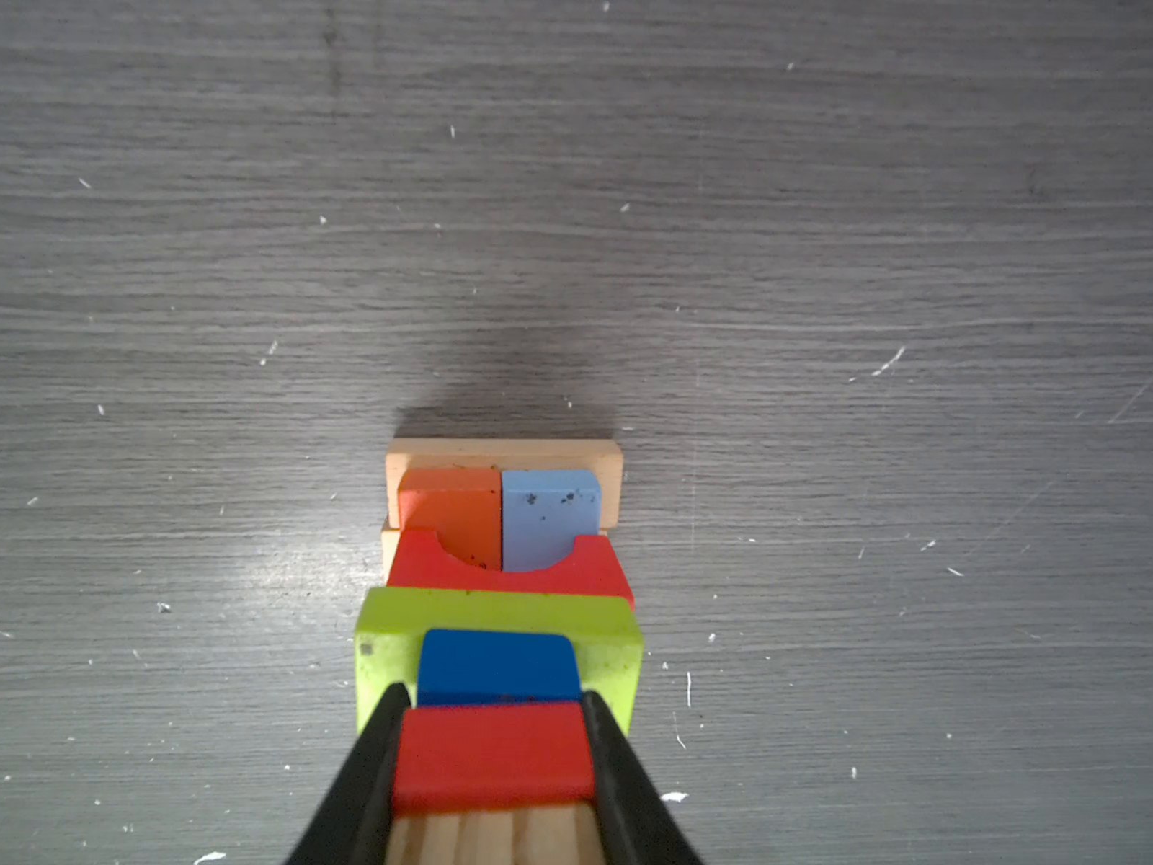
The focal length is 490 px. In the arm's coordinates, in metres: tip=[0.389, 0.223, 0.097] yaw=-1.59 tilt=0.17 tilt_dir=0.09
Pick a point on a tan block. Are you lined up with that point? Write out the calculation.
Tan block: pixel (491, 830)
Going straight down, the gripper lands at: (512, 560)
Error right in the picture: about -0.002 m
Error up in the picture: about 0.009 m, after correcting for the viewing angle (in raw pixels, the point is below the landing spot)
Picture right, in the arm's axes = (cos(yaw), sin(yaw)) = (cos(-1.59), sin(-1.59)) = (-0.019, -1.000)
Picture up, in the arm's axes = (-sin(yaw), cos(yaw)) = (1.000, -0.019)
Move = error right * picture right + error up * picture up = -0.002 * (-0.019, -1.000) + 0.009 * (1.000, -0.019) = (0.009, 0.002) m
New position = tip + move = (0.389, 0.223) + (0.009, 0.002) = (0.398, 0.225) m
Length of the move = sqrt(0.009^2 + 0.002^2) = 0.009 m
Lined up (within 0.02 m)? 0.009 < 0.02, so yes
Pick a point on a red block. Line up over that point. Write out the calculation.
Red block: pixel (493, 755)
Going straight down, the gripper lands at: (512, 560)
Error right in the picture: about -0.002 m
Error up in the picture: about 0.012 m, after correcting for the viewing angle (in raw pixels, the point is below the landing spot)
Picture right, in the arm's axes = (cos(yaw), sin(yaw)) = (cos(-1.59), sin(-1.59)) = (-0.019, -1.000)
Picture up, in the arm's axes = (-sin(yaw), cos(yaw)) = (1.000, -0.019)
Move = error right * picture right + error up * picture up = -0.002 * (-0.019, -1.000) + 0.012 * (1.000, -0.019) = (0.012, 0.002) m
New position = tip + move = (0.389, 0.223) + (0.012, 0.002) = (0.401, 0.225) m
Length of the move = sqrt(0.012^2 + 0.002^2) = 0.012 m
Lined up to begin with (within 0.02 m)? 0.012 < 0.02, so yes
